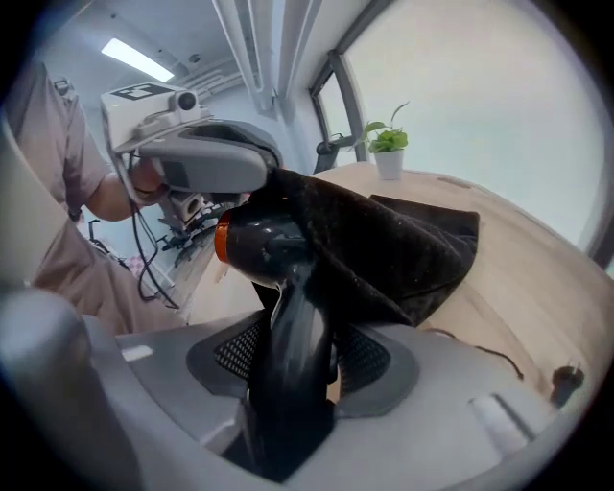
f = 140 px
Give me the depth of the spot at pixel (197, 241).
about 305.0 centimeters
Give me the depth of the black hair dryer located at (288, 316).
about 9.1 centimeters
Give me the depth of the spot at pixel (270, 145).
about 7.9 centimeters
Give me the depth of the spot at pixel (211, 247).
about 248.5 centimeters
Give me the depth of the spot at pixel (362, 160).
about 122.6 centimeters
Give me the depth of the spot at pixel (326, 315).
about 9.3 centimeters
